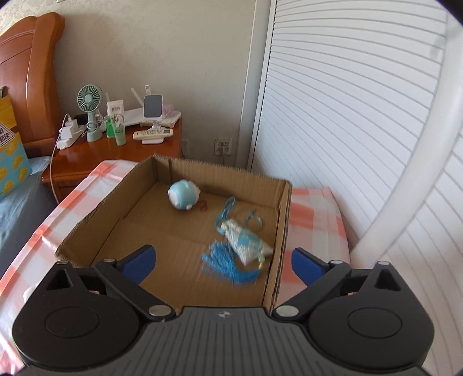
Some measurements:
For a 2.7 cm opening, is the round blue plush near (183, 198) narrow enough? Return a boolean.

false

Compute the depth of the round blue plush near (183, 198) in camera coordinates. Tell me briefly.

33 cm from the camera.

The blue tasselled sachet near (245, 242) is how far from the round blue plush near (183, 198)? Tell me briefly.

Close to 12 cm.

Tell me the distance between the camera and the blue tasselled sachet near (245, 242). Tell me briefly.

Close to 28 cm.

